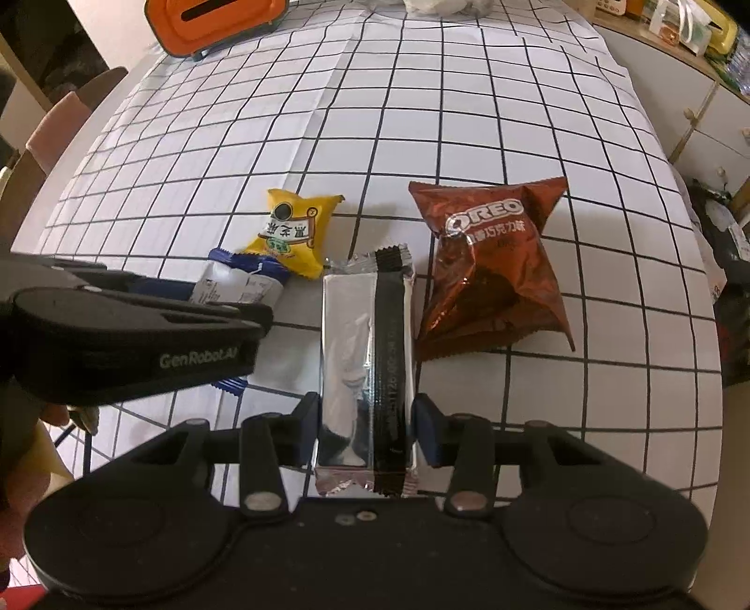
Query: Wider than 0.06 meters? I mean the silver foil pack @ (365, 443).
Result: no
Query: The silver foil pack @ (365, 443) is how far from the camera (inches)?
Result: It's roughly 5.1 inches from the lens.
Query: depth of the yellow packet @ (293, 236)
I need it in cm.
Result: Somewhere near 18.9 centimeters.
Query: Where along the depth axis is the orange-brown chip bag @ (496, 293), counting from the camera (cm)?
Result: 14.7 centimeters from the camera.
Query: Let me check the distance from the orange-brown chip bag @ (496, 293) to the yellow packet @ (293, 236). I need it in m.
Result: Estimated: 0.113 meters.
